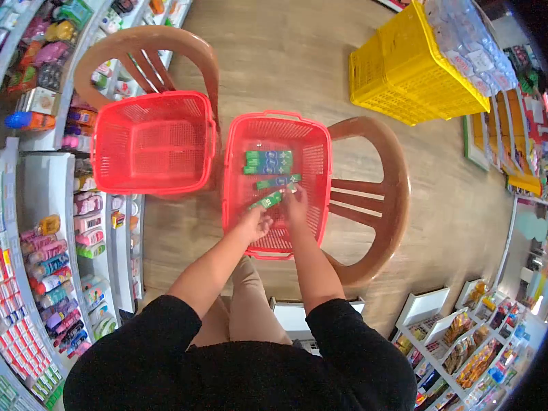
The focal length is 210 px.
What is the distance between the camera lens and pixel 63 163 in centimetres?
37.4

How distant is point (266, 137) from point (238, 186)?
8.04 inches

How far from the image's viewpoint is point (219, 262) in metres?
0.412

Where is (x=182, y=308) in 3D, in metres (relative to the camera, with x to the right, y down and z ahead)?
(-0.150, 0.174, 0.301)

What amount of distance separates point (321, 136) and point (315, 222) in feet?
0.830

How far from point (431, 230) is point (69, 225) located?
7.145 feet

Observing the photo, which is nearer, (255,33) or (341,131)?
(341,131)

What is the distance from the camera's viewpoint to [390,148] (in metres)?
0.412

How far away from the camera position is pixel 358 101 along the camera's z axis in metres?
1.148

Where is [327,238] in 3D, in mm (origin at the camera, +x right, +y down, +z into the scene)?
(343, 209, 1311)

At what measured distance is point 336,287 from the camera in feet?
1.369

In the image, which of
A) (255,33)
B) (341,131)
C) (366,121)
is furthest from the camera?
(255,33)

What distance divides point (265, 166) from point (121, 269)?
0.892m

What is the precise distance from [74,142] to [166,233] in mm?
764

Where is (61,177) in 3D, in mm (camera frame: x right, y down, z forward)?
(-616, -82, 378)

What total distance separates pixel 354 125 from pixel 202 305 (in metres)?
0.516

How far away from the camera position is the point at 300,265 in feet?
1.622

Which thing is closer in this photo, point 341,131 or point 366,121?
point 366,121

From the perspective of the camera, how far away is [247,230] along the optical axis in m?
0.513

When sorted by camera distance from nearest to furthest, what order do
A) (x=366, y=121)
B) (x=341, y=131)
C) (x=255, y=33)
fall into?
(x=366, y=121) → (x=341, y=131) → (x=255, y=33)

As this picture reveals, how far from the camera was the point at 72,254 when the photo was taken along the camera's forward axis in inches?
17.13

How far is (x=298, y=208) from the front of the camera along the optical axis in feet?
1.953
